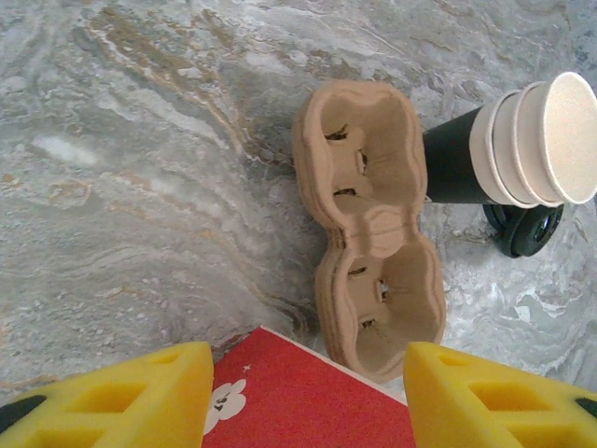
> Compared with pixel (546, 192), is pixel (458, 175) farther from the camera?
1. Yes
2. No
1.
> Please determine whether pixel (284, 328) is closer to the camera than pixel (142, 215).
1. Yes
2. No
2.
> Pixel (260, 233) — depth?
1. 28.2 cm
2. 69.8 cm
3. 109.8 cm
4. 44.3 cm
1.
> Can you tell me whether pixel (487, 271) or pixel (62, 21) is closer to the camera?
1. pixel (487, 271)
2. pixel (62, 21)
2.
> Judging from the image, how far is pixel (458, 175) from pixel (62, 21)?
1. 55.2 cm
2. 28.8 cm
2.
